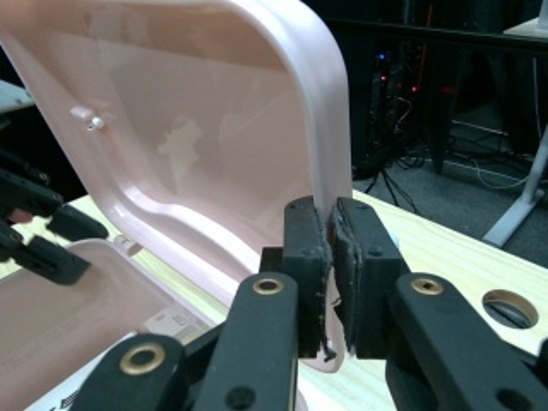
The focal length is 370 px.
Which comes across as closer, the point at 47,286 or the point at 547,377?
the point at 547,377

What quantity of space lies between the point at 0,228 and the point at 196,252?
11.5 cm

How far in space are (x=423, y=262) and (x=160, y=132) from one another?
0.322 metres

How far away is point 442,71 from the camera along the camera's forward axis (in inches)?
66.56

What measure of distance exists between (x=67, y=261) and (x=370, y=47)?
146.0cm

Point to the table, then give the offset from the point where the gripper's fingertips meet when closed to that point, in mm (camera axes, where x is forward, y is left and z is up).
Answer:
(478, 264), offset (296, -217, -58)

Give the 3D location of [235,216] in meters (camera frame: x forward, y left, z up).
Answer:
(0.220, 0.022, -0.007)

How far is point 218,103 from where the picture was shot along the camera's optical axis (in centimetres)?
18.0

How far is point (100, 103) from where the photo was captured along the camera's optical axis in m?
0.244

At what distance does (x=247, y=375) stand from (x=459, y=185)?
185.2 centimetres

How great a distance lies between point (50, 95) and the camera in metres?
0.238

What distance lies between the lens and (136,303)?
29.7 centimetres

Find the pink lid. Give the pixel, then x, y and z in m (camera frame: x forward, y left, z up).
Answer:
(187, 129), at (0.209, 0.048, 0.042)

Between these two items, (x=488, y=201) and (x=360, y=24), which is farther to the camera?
(x=488, y=201)

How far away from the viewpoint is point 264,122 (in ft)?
0.541

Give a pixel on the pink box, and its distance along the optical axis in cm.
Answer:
[7,326], 26.7 cm

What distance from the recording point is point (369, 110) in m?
1.589

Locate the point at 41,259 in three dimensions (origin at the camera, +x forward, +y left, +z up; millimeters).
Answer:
(247, 151, -35)

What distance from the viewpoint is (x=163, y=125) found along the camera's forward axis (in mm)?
222

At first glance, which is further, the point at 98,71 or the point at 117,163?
the point at 117,163
